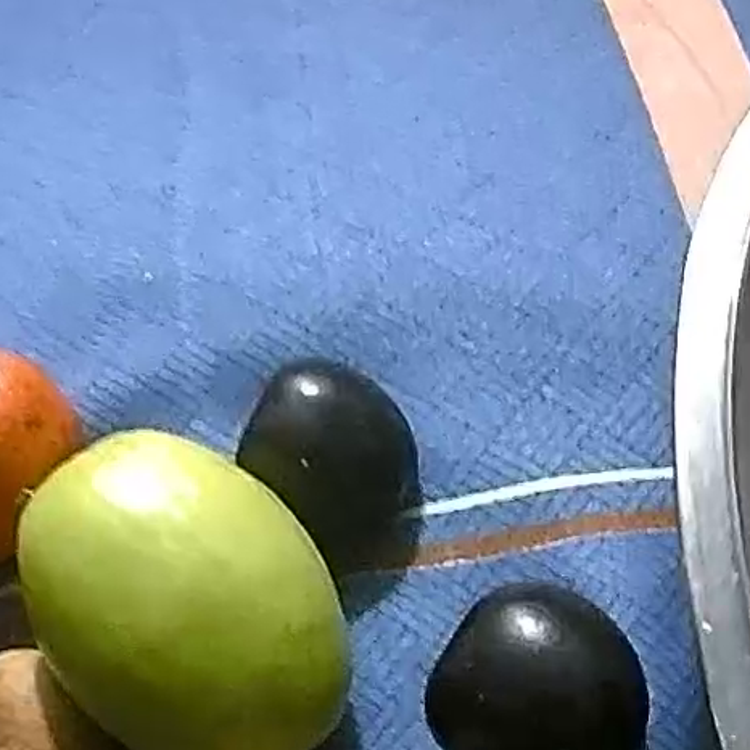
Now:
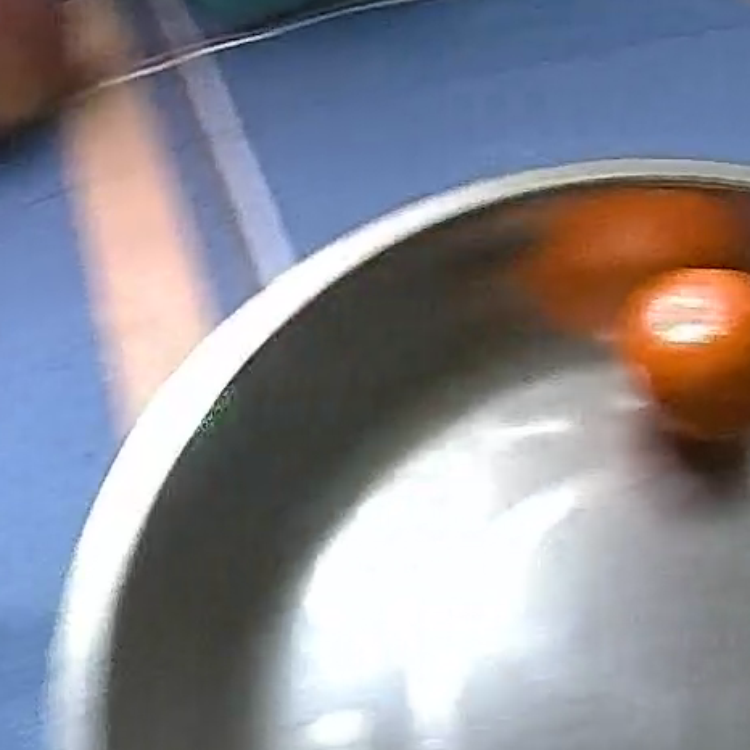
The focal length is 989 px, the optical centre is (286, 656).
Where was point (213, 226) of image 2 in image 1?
out of view
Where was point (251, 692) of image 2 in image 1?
out of view
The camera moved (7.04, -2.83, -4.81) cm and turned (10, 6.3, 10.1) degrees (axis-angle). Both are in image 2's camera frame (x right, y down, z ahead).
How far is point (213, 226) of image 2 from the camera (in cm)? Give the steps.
Same point in image 1: out of view, so can't triangulate
Estimated depth ≈ 25.0 cm
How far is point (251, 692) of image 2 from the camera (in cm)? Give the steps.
Same point in image 1: out of view, so can't triangulate
Estimated depth ≈ 19.5 cm
